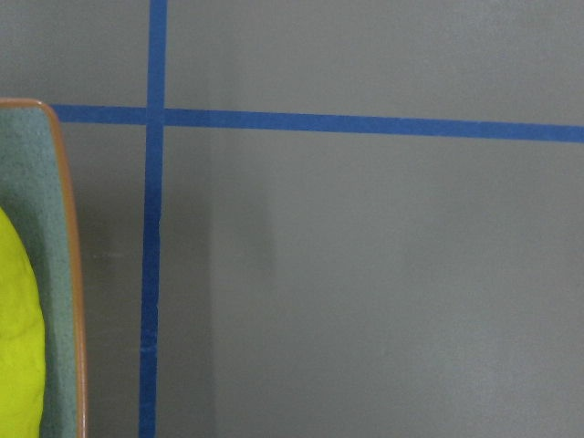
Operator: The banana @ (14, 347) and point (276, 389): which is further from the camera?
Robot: point (276, 389)
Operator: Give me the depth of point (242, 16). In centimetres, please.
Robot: 25.0 centimetres
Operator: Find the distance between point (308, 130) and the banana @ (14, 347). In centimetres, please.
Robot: 18.6 centimetres
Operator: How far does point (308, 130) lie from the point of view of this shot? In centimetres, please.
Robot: 25.3 centimetres
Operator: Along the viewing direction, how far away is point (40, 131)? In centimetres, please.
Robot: 18.8 centimetres
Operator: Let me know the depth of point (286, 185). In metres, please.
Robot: 0.254 metres
